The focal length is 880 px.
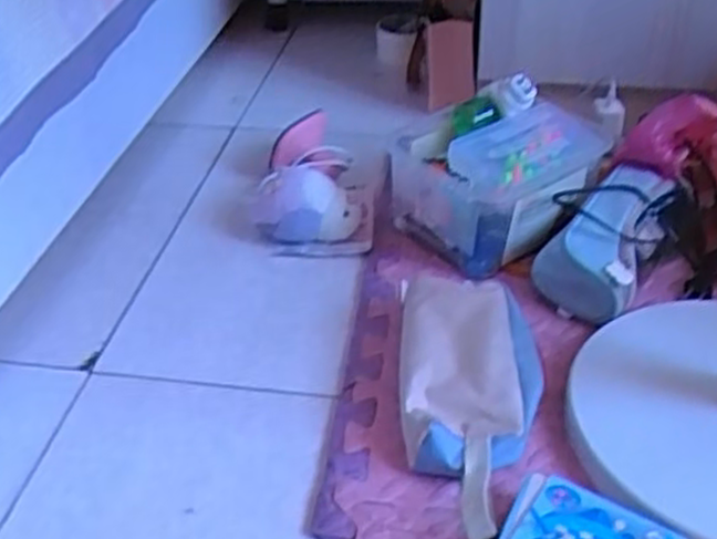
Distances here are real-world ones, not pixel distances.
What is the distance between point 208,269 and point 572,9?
23.09 inches

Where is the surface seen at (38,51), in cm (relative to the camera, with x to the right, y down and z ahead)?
(-28.6, -19.5, 77.9)

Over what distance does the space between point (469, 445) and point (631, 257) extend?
0.256 metres

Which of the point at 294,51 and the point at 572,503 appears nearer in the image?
the point at 572,503

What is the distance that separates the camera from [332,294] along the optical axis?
3.041 ft

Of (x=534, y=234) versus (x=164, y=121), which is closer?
(x=534, y=234)

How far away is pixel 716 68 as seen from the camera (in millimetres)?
1134

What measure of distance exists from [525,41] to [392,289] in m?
0.480

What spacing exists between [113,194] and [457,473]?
59.7cm

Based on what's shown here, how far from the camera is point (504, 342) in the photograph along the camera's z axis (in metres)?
0.765

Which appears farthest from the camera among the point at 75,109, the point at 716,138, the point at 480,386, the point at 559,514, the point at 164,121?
the point at 164,121

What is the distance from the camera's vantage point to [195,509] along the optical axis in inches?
27.30

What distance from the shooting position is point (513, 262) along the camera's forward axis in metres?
0.920

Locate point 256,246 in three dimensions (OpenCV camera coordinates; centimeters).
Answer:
(-11.6, -2.6, 99.9)

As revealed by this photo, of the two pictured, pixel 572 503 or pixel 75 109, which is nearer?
pixel 572 503

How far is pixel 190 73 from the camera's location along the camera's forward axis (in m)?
1.303

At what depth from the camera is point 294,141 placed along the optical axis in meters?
1.137

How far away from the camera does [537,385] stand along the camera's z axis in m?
0.779

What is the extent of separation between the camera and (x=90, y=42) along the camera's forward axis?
857 millimetres

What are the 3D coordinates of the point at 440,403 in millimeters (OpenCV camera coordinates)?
(68, 110, 726)

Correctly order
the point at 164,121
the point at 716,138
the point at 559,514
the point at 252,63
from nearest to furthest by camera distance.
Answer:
the point at 559,514, the point at 716,138, the point at 164,121, the point at 252,63

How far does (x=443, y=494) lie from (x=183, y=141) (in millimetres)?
741

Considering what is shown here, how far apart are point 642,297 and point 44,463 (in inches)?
22.87
